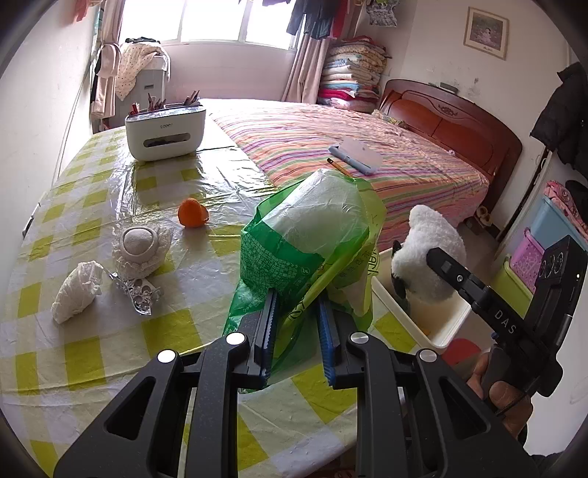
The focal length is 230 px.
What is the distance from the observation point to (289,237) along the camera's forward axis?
11.3cm

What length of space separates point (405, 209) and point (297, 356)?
0.66 m

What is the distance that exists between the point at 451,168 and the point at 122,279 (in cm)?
154.4

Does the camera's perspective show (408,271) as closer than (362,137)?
Yes

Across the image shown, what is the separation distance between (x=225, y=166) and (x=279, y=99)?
273.3cm

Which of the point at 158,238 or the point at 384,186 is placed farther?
the point at 384,186

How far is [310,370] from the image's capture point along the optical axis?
187 mm

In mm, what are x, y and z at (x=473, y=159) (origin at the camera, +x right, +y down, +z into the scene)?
(1616, -747, 1486)

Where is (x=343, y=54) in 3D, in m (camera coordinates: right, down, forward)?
(0.590, -2.304, 2.054)

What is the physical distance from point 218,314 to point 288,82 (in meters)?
3.06

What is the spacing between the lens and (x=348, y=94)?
7.183 ft

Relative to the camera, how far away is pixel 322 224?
11.0 cm

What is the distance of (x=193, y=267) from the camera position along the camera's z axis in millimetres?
253

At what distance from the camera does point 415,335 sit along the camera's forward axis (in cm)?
22.8

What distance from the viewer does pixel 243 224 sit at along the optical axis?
1.087ft

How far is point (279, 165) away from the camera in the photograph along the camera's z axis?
53.4cm

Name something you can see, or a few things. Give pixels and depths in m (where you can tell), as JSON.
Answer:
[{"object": "crumpled white wad", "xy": [76, 290]}, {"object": "white box", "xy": [165, 128], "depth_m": 0.394}, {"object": "green plastic bag", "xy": [308, 235], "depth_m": 0.111}, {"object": "orange peel", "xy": [191, 212], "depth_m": 0.288}, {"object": "foil scrap", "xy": [141, 294], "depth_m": 0.203}, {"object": "small cloth doll", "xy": [141, 250], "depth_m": 0.211}]

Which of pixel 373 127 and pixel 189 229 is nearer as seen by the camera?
pixel 189 229
